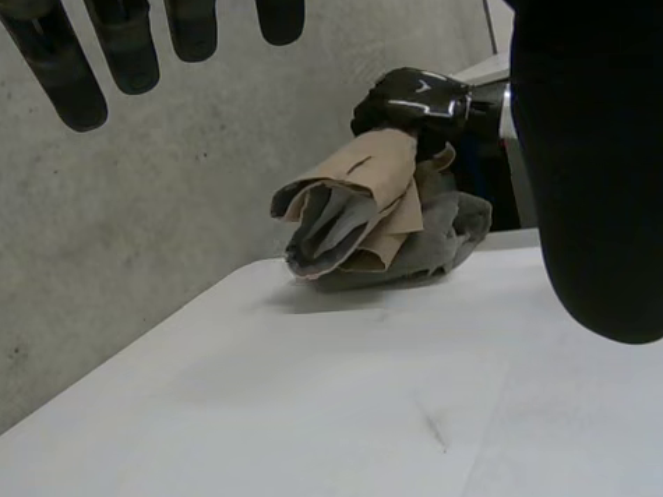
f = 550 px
**Question:** What is the distance between the camera and pixel x=612, y=454 (centimeters)?
**Answer:** The depth is 34.4 centimetres.

**Question:** Who's closer to the camera, pixel x=166, y=138 or pixel x=6, y=475?
**Answer:** Pixel x=6, y=475 is closer to the camera.

**Question:** Could you estimate how far pixel x=504, y=380 is from the camera (centimeters)?
**Answer:** Estimated at 44.4 centimetres.

